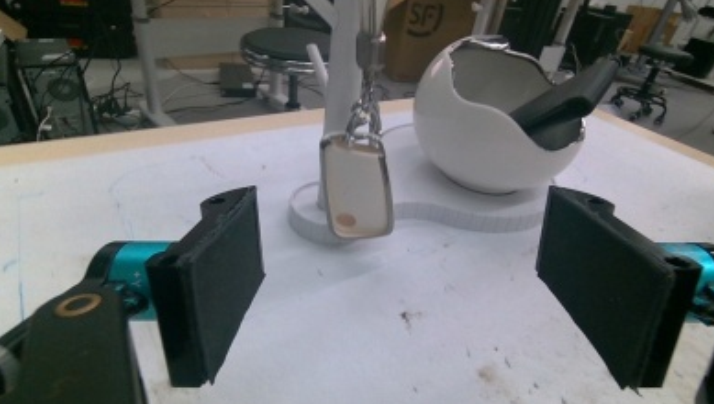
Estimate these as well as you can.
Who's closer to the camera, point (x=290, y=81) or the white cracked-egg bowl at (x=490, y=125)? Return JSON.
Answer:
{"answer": "white cracked-egg bowl at (x=490, y=125)"}
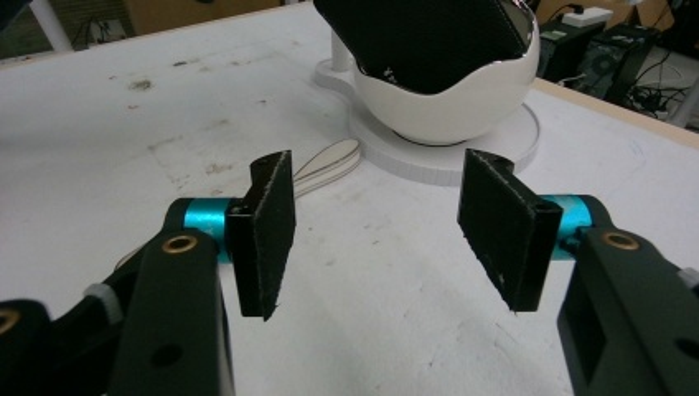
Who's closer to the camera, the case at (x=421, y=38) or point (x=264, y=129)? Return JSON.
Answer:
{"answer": "case at (x=421, y=38)"}
